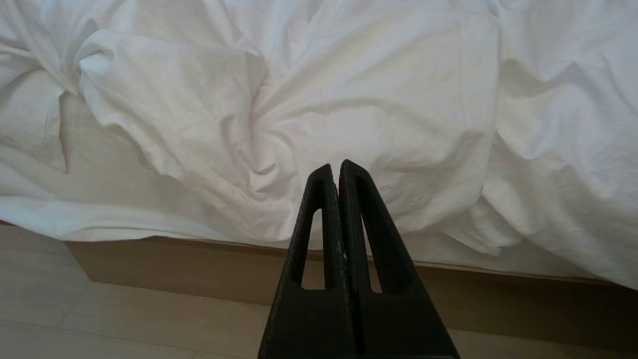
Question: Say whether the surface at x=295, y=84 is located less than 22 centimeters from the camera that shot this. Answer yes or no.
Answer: no

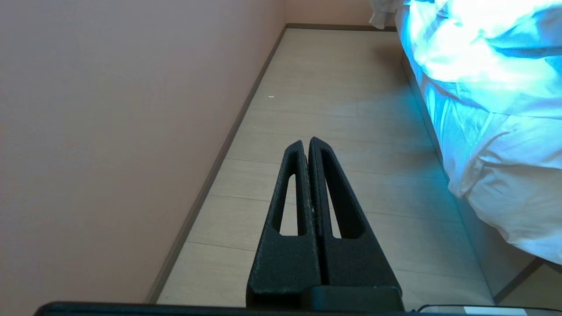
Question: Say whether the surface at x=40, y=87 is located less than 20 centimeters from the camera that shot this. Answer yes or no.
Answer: no

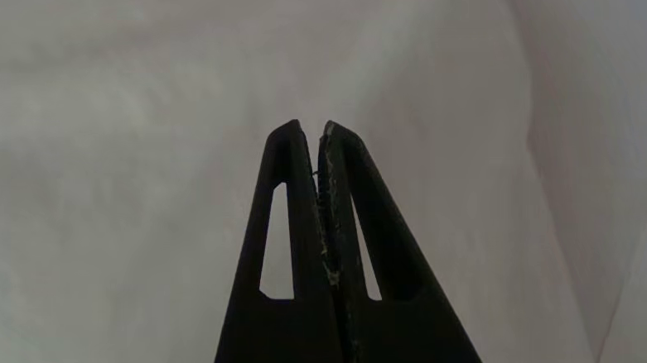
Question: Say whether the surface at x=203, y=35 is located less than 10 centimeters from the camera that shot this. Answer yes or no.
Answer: no

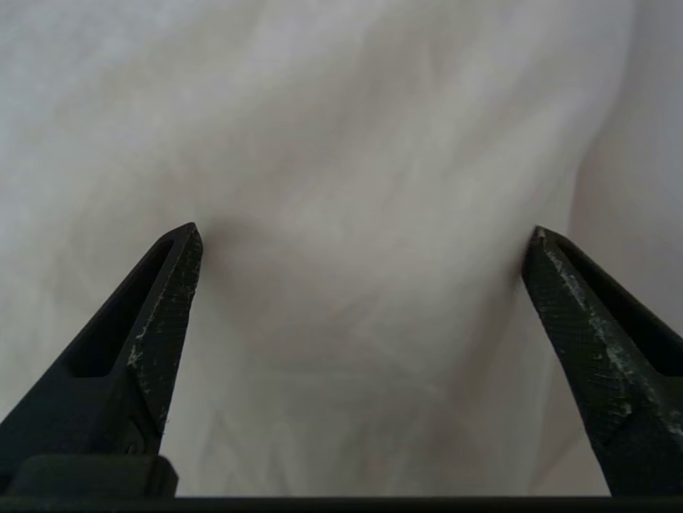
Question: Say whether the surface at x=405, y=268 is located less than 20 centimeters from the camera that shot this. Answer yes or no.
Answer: yes

